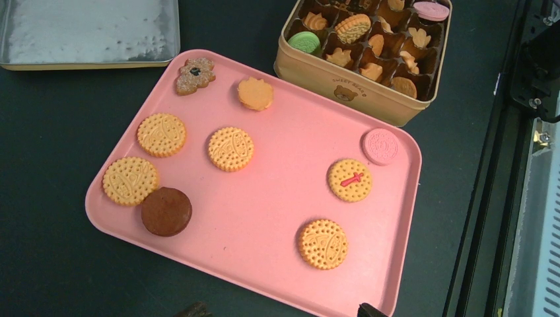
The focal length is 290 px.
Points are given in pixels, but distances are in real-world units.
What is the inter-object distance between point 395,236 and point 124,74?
34.3 cm

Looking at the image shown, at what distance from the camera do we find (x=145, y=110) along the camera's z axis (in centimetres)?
29.8

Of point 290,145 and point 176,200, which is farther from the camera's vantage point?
point 290,145

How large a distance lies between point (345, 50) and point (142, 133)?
0.776 feet

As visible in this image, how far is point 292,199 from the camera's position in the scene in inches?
11.68

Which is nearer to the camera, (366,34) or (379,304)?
(379,304)

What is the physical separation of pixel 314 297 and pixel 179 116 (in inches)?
8.98

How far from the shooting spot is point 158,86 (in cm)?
30.5

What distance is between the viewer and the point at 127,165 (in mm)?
272

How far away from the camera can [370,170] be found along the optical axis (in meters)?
0.323

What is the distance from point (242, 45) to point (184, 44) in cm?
7.0

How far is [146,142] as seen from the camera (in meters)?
0.283

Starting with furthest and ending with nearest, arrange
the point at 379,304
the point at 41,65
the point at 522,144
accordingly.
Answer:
the point at 522,144
the point at 41,65
the point at 379,304

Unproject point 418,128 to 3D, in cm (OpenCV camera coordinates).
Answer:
(16.9, -4.0, 35.6)

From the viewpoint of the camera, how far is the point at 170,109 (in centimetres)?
30.9

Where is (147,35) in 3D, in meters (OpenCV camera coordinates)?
(-0.158, -0.146, 0.335)

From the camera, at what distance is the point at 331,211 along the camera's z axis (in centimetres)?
29.9

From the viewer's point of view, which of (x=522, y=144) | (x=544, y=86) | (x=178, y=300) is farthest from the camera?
(x=544, y=86)

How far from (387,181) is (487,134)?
166mm

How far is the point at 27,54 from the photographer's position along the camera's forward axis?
301mm

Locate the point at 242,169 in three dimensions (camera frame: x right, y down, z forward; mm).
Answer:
(-42, 9, 299)

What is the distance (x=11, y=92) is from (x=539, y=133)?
62.8 cm

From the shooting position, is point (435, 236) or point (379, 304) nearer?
point (379, 304)
